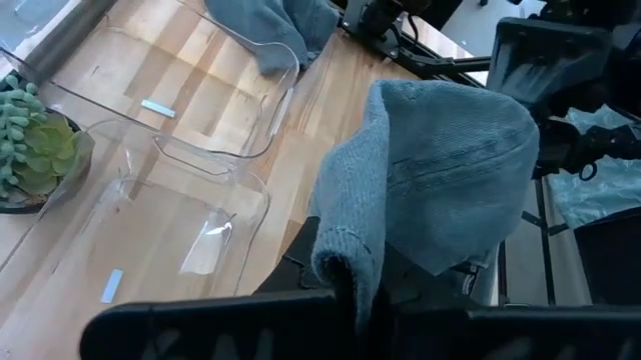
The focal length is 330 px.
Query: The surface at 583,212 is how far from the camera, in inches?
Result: Somewhere near 89.6 inches.
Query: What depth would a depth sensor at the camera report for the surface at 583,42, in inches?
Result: About 7.6 inches.
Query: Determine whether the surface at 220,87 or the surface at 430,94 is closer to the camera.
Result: Should be the surface at 430,94.
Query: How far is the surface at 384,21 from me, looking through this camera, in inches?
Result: I'd estimate 23.7 inches.
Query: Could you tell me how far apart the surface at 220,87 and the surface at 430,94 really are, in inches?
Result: It comes to 16.2 inches.
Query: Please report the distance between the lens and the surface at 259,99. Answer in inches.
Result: 19.3 inches.
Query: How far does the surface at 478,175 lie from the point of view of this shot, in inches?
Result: That's 5.0 inches.
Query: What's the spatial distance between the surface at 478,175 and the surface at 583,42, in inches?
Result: Estimated: 5.6 inches.
